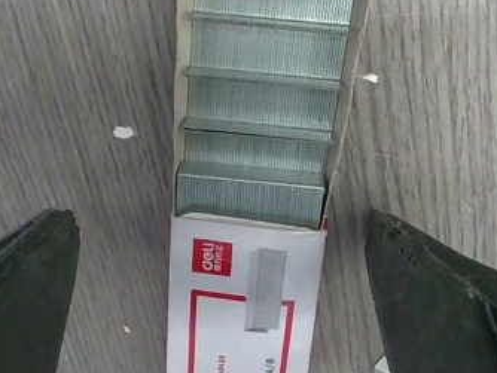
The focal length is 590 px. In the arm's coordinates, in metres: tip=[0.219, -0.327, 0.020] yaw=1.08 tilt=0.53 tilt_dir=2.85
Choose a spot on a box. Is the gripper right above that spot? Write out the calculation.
Box: at (270, 5)
Going straight down, the gripper lands at: (220, 224)
Gap right in the image: about 0.011 m
Gap up in the image: about 0.054 m
Image right, in the arm's axes = (cos(yaw), sin(yaw)) = (cos(1.08), sin(1.08)) = (0.471, 0.882)
Image up, in the arm's axes = (-sin(yaw), cos(yaw)) = (-0.882, 0.471)
Move = gap right * image right + gap up * image up = 0.011 * (0.471, 0.882) + 0.054 * (-0.882, 0.471) = (-0.042, 0.035) m
Target = tip + move = (0.219, -0.327) + (-0.042, 0.035) = (0.177, -0.292) m
Length of the move = sqrt((-0.042)^2 + 0.035^2) = 0.055 m
Lined up (within 0.02 m)? 0.055 >= 0.02, so no
